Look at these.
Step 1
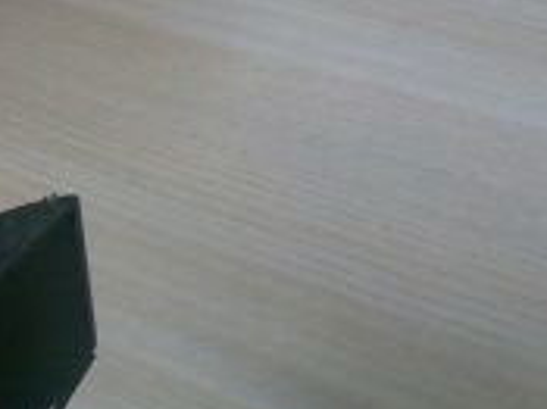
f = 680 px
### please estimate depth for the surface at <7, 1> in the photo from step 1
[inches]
8.4 inches

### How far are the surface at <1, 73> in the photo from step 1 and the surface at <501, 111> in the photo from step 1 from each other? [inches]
5.5 inches

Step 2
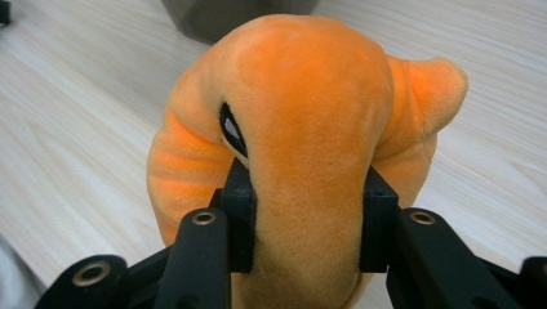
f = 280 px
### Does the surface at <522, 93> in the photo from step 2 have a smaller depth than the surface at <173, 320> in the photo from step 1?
no

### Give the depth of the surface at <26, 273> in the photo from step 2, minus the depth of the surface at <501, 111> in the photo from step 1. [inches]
1.5 inches

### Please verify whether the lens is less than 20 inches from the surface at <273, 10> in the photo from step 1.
yes

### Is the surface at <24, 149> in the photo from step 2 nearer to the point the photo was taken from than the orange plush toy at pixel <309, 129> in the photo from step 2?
no

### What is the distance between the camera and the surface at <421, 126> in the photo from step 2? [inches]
3.6 inches

